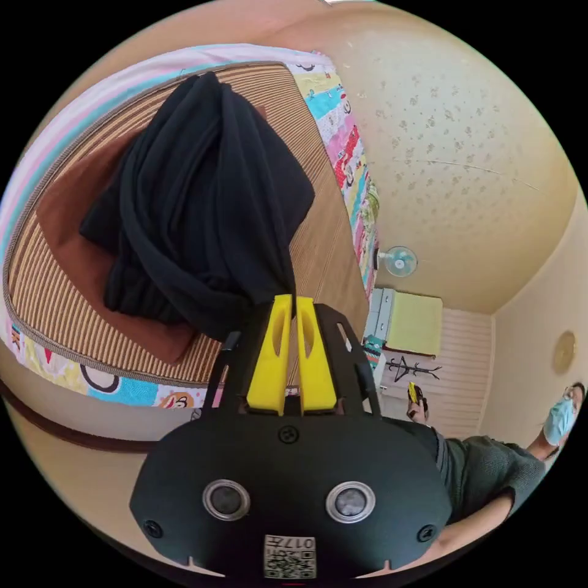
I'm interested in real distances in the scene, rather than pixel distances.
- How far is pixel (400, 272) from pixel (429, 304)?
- Estimated: 1.10 metres.
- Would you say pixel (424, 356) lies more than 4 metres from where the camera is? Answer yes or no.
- No
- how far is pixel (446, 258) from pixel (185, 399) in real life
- Estimated: 2.25 metres.
